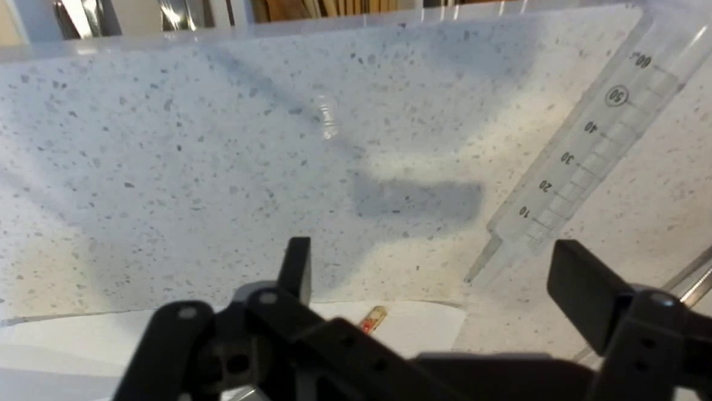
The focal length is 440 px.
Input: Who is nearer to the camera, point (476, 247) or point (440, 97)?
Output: Point (440, 97)
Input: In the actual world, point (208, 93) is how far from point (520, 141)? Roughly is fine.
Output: 160 mm
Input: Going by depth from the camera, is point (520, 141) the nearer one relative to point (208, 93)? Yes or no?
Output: No
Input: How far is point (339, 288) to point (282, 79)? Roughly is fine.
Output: 133 mm
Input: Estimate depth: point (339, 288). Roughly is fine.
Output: 273 mm
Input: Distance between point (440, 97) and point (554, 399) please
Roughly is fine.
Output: 160 mm
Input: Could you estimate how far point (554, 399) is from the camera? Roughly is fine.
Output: 84 mm
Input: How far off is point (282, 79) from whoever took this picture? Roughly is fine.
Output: 199 mm
